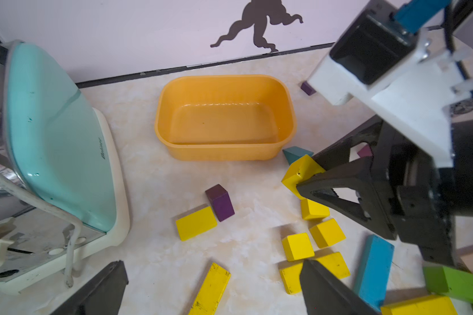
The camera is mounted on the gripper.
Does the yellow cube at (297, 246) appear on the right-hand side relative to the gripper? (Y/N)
Y
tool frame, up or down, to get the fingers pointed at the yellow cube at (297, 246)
down
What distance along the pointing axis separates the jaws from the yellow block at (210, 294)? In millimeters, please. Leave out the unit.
93
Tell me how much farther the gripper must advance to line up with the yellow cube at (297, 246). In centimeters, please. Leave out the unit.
12.8
